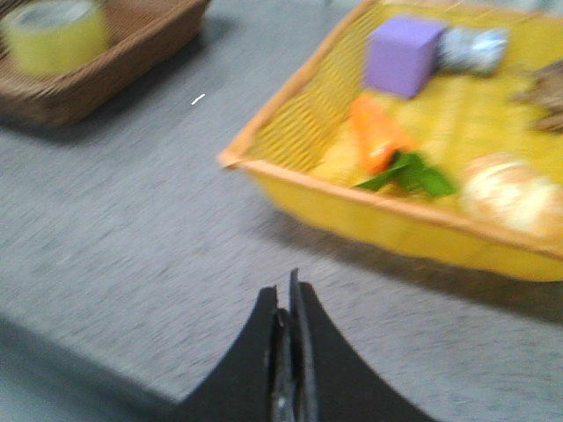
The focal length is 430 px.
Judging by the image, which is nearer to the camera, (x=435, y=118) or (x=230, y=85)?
(x=435, y=118)

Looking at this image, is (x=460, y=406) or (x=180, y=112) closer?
(x=460, y=406)

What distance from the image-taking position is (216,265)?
330mm

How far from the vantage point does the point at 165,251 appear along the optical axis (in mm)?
340

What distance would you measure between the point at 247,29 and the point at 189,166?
33.4cm

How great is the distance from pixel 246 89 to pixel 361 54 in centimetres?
14.2

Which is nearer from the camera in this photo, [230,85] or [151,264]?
[151,264]

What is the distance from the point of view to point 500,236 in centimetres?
24.5

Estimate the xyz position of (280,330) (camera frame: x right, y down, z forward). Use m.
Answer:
(0.000, 0.027, 0.092)

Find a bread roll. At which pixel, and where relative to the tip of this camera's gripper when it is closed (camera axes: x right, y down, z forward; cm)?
(512,195), offset (15.3, -3.5, 17.6)

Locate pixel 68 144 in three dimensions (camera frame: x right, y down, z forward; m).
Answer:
(-0.214, -0.057, 0.445)

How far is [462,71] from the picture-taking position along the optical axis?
1.694ft

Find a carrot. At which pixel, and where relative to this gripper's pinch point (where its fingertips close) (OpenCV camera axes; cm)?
(378,135), offset (8.1, -8.7, 24.8)

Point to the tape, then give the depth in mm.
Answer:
(54, 35), 488 mm

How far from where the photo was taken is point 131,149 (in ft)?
1.44

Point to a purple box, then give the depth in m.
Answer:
(402, 54), 0.458 m

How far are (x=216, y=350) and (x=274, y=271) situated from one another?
7.3 centimetres

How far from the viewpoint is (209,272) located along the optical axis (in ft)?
1.06

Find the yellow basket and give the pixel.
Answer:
(369,215)

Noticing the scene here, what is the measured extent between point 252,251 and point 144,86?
30.1cm

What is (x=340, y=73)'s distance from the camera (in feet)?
1.54

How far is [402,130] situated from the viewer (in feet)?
1.47
